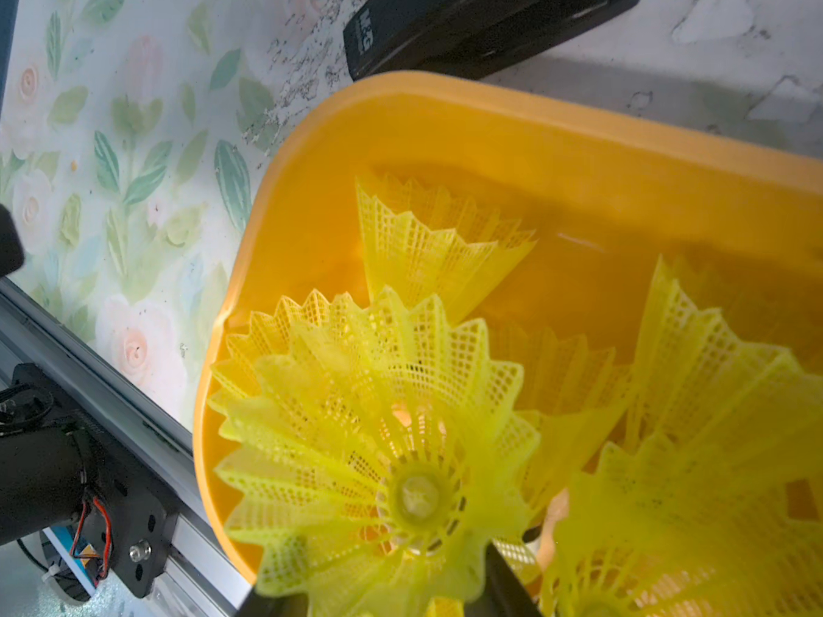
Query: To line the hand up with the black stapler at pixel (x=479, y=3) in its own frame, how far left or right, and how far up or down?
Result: Right: 34 millimetres, up: 113 millimetres
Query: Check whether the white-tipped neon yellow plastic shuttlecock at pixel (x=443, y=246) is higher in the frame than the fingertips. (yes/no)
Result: Yes
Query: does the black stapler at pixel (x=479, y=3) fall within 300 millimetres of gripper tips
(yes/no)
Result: Yes
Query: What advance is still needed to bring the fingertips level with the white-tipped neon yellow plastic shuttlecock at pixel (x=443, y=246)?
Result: ~62 millimetres
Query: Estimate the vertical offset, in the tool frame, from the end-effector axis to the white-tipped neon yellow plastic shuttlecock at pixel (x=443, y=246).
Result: Up: 48 millimetres
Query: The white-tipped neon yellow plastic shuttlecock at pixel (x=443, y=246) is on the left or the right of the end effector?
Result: Right
